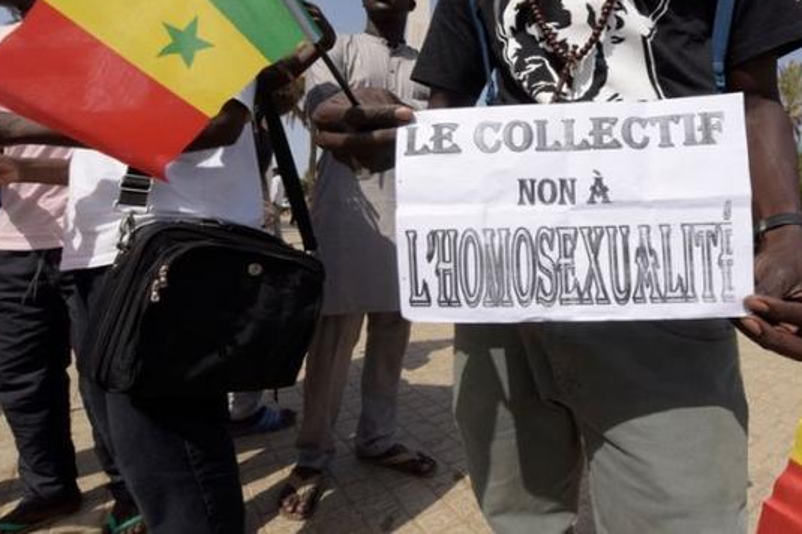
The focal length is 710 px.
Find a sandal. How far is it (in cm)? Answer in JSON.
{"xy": [403, 461], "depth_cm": 229.2}
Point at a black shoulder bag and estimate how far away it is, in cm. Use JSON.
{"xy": [206, 300], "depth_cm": 125.0}
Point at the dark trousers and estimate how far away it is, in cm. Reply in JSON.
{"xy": [33, 366], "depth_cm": 188.9}
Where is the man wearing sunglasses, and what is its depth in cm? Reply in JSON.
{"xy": [360, 257], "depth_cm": 209.7}
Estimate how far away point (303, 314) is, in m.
1.34
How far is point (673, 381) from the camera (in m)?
1.05
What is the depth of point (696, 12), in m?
1.09
